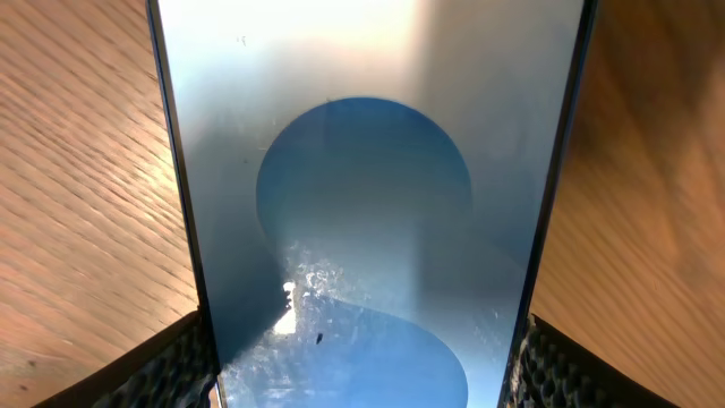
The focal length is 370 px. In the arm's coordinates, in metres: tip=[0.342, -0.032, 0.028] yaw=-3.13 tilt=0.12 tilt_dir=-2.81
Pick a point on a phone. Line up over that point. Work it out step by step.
Phone: pixel (368, 113)
Going straight down, the gripper lands at: (361, 334)
Offset right in the image ≈ 0.001 m
Offset up in the image ≈ 0.057 m
Image right, in the arm's axes = (cos(yaw), sin(yaw)) = (cos(-3.13), sin(-3.13)) = (-1.000, -0.012)
Image up, in the arm's axes = (-sin(yaw), cos(yaw)) = (0.012, -1.000)
Move = offset right · image right + offset up · image up = 0.001 · (-1.000, -0.012) + 0.057 · (0.012, -1.000) = (0.000, -0.057) m
New position = tip + move = (0.342, -0.032) + (0.000, -0.057) = (0.342, -0.089) m
Length of the move = √(0.000² + (-0.057)²) = 0.057 m
Lined up to begin with (within 0.02 m)? 0.057 ≥ 0.02, so no
